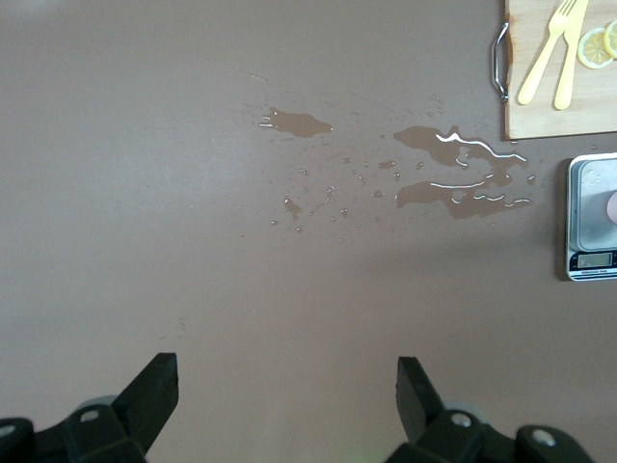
> How far is the table near (x=286, y=387) from me, looking through this camera (inches)? Roughly is fine.
roughly 26 inches
> So how far away from us is the spot at pixel (x=323, y=353) in this picture (inches)? Roughly is fine.
roughly 26 inches
> Work out how far the spot at pixel (x=307, y=251) is from the camera's viewpoint. (in inches) Roughly is fine.
roughly 25 inches
> I want to know how far the spot at pixel (x=74, y=59) is from the camera. (in inches) Roughly is fine.
roughly 23 inches
> distance from the spot at pixel (x=576, y=357) to the table near (x=286, y=387) (inches)? Roughly is fine.
roughly 20 inches
> Depth of the spot at pixel (x=218, y=394) from the viewer (inches)? Roughly is fine.
roughly 26 inches
> From the spot at pixel (x=218, y=394), how far is the spot at pixel (x=40, y=292) (inches)? Roughly is fine.
roughly 14 inches
